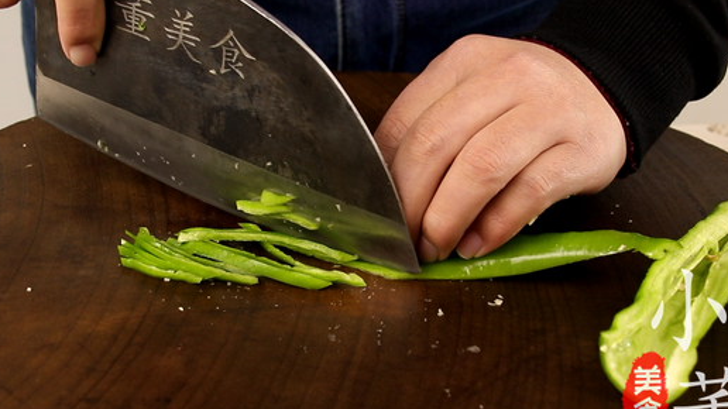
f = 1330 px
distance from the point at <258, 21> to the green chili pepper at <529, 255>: 0.125 meters.
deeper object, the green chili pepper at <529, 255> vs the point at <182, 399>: The green chili pepper at <529, 255>.
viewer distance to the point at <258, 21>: 0.442 meters.
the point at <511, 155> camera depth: 0.453 meters.
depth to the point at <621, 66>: 0.486 meters.
